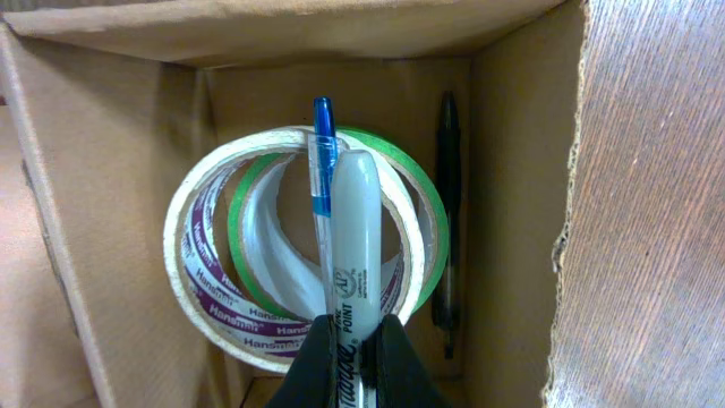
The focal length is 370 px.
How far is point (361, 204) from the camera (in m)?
0.08
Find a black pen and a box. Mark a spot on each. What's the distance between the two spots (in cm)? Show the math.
Black pen: at (449, 129), depth: about 17.6 cm
Box: at (182, 74), depth: about 16.1 cm
Offset across the image: about 12.3 cm
Depth offset = 17.6 - 16.1 = 1.5 cm
Distance = sqrt(offset across the image^2 + depth offset^2) = sqrt(12.3^2 + 1.5^2) = 12.4 cm
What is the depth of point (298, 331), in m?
0.15
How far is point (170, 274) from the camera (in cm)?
12.7
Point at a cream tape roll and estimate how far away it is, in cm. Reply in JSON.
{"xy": [261, 336], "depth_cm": 14.2}
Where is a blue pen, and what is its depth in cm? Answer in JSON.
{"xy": [321, 143], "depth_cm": 10.5}
